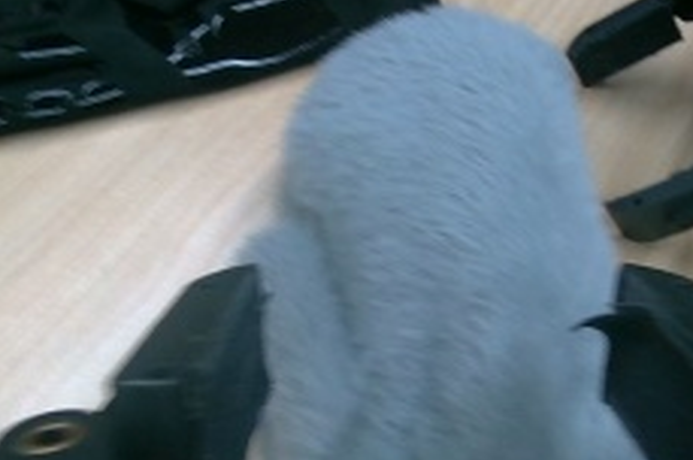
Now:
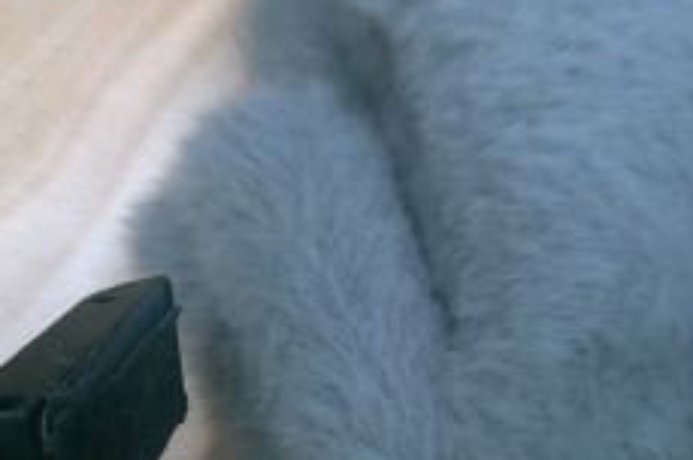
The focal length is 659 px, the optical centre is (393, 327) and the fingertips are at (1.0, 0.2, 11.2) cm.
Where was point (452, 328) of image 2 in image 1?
[376, 379]
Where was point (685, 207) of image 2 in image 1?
[515, 306]
